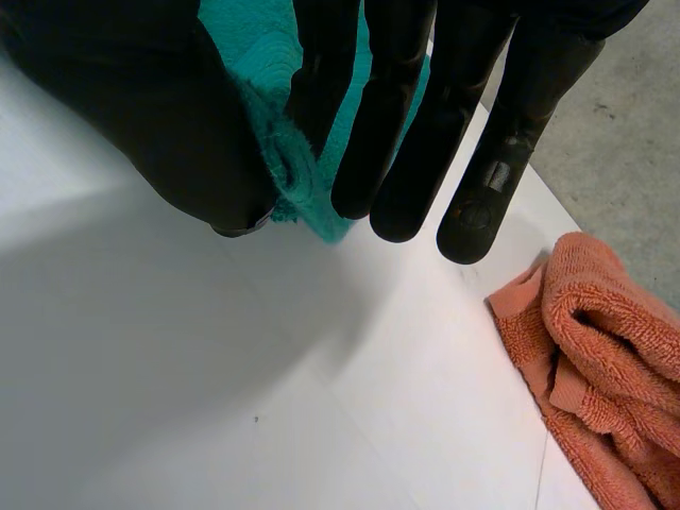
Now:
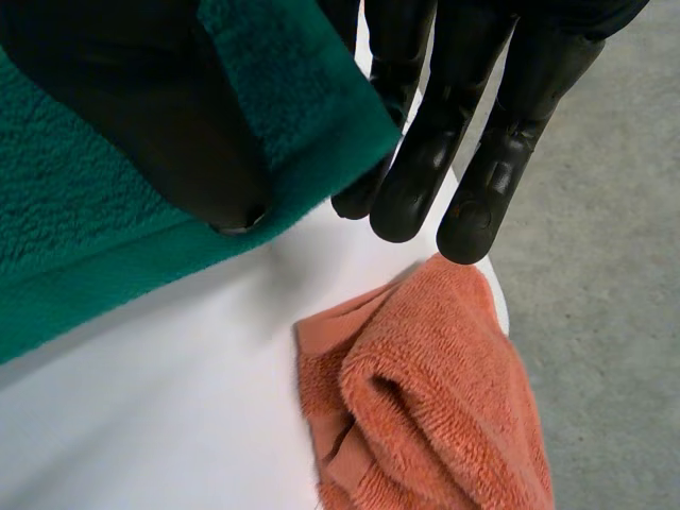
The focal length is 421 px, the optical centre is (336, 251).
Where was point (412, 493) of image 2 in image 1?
[631, 400]
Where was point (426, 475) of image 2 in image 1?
[640, 379]
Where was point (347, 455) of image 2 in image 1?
[564, 384]
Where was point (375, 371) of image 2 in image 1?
[578, 305]
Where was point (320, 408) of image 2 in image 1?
[529, 355]
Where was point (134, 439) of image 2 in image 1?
[431, 373]
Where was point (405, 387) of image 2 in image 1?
[606, 310]
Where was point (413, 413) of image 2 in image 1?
[618, 330]
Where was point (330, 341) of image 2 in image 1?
[522, 302]
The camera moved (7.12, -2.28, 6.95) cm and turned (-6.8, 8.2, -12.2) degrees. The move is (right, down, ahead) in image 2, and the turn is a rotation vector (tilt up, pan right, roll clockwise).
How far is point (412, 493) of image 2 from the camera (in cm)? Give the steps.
Same point in image 1: (631, 400)
Lens distortion: small
Without the rotation = (631, 400) rotated by (6.8, -8.2, 12.2) degrees = (512, 383)
Parallax in y = 383 - 493 = -110 px
Pixels from centre = 383 - 251 = 132 px
Depth = (focal length · move down - pixels from centre · move ahead) / parallax = (421 · (-2.28) - 132 · 6.95) / (-110) = (-959.88 - 917.4) / (-110) = -1877.28 / (-110) = 17.1 cm
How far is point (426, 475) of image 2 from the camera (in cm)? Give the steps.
Same point in image 1: (640, 379)
Lens distortion: small
Without the rotation = (640, 379) rotated by (6.8, -8.2, 12.2) degrees = (524, 366)
Parallax in y = 366 - 475 = -109 px
Pixels from centre = 366 - 251 = 115 px
Depth = (focal length · move down - pixels from centre · move ahead) / parallax = (421 · (-2.28) - 115 · 6.95) / (-109) = (-959.88 - 799.25) / (-109) = -1759.13 / (-109) = 16.1 cm
